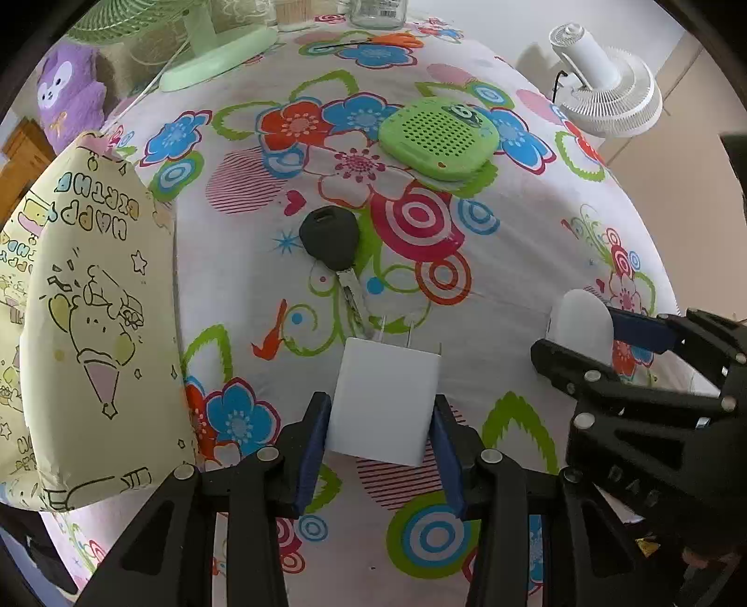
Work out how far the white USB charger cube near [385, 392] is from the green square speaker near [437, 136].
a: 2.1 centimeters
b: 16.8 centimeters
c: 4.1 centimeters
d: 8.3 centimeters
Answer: b
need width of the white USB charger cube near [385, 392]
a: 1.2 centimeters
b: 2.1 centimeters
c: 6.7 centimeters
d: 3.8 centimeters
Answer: d
